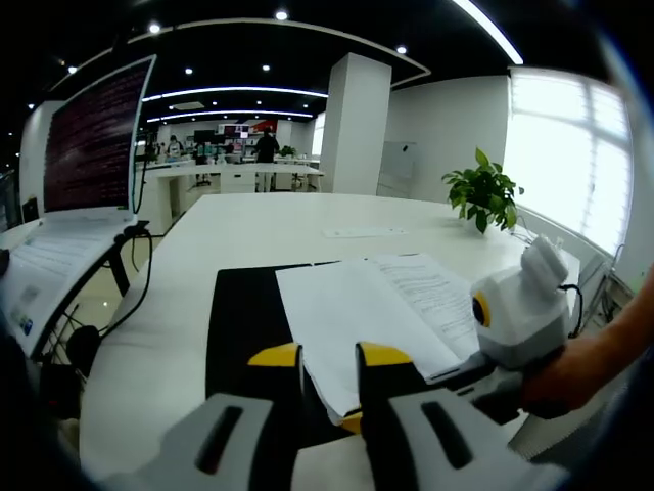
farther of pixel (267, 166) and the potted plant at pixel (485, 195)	pixel (267, 166)
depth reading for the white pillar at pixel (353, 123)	256 cm
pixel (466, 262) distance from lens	52 cm
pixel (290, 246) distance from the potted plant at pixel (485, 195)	80 cm
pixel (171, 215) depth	225 cm
